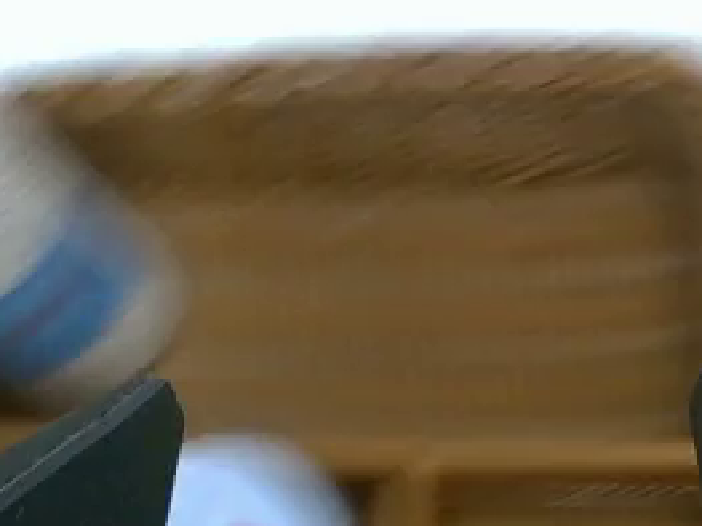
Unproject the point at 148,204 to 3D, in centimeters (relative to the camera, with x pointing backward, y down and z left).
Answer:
(-39.6, -2.2, 7.3)

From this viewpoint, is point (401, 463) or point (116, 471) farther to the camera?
point (401, 463)

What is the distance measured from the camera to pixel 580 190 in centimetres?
35.5

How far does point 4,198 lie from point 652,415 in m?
0.20

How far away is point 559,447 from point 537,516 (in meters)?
0.05

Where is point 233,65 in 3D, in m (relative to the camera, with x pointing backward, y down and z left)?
(-0.350, -0.065, 0.037)

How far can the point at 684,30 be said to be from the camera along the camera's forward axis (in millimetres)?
383

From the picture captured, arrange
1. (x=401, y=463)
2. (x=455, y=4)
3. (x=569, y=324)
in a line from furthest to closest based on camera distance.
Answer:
(x=455, y=4) > (x=569, y=324) > (x=401, y=463)

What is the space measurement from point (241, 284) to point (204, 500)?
5.36 inches

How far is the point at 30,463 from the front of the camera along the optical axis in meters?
0.11

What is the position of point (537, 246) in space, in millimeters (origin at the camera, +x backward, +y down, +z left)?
(-353, -5, -64)

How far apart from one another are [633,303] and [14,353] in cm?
19.2

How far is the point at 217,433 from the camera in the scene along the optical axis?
358 mm

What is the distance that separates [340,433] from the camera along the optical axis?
13.68 inches

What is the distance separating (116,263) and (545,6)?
0.19 meters

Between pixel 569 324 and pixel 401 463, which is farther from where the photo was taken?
pixel 569 324

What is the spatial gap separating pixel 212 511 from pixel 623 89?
0.565 feet

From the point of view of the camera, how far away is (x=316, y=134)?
0.35 meters

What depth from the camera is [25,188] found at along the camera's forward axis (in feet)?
0.96

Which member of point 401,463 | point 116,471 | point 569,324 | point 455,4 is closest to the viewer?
point 116,471

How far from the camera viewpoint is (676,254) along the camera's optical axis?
33.7 cm

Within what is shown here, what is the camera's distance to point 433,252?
14.25 inches

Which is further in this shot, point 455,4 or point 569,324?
point 455,4
